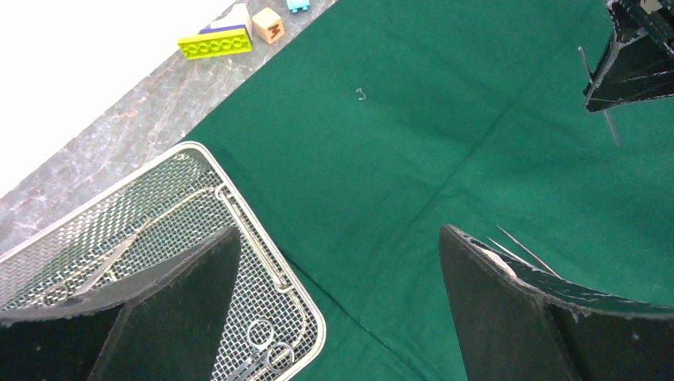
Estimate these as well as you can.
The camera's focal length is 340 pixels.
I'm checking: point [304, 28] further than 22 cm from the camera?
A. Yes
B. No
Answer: A
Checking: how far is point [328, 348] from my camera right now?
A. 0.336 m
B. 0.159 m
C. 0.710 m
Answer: A
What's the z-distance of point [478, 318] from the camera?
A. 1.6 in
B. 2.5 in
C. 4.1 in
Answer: C
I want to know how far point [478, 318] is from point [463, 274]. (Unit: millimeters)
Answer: 17 mm
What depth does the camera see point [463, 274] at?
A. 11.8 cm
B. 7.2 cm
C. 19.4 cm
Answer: A
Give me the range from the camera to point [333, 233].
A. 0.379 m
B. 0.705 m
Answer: A
